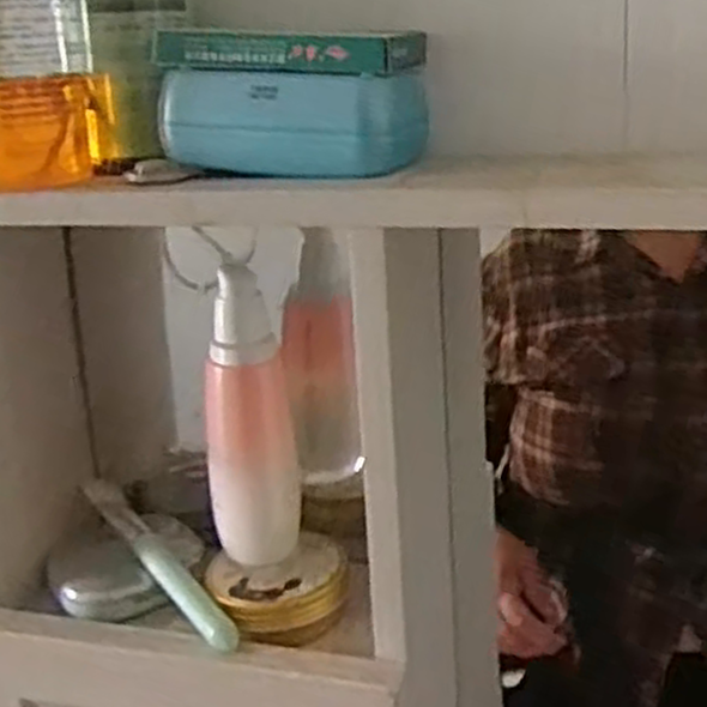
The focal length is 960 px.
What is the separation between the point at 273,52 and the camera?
0.395 metres

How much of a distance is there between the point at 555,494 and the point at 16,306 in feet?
1.968

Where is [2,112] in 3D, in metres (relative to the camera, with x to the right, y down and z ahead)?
(-0.151, -0.104, 0.414)

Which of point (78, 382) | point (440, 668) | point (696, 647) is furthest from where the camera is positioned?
point (696, 647)

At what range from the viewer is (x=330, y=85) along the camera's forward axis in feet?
1.267

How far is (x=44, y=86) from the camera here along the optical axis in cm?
42.1

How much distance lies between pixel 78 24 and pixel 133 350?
0.670 feet

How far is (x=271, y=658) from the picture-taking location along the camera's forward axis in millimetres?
440

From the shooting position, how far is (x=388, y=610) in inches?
16.55

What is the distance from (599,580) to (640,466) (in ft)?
0.390

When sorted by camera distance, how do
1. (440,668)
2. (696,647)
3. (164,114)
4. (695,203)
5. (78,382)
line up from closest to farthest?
1. (695,203)
2. (164,114)
3. (440,668)
4. (78,382)
5. (696,647)

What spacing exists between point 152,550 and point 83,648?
0.052 meters

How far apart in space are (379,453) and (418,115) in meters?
0.149

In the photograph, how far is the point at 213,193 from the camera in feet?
1.267

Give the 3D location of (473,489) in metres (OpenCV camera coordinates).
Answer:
(0.068, 0.075, 0.544)

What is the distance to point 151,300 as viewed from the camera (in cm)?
59.8

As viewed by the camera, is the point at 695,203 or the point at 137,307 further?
the point at 137,307

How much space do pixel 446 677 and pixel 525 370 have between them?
0.483 metres

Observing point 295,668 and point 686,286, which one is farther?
point 686,286

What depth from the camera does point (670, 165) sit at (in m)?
0.413

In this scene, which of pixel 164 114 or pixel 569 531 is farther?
pixel 569 531

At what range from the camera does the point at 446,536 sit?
1.629 ft

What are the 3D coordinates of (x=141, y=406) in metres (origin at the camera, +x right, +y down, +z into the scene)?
(-0.128, 0.031, 0.595)
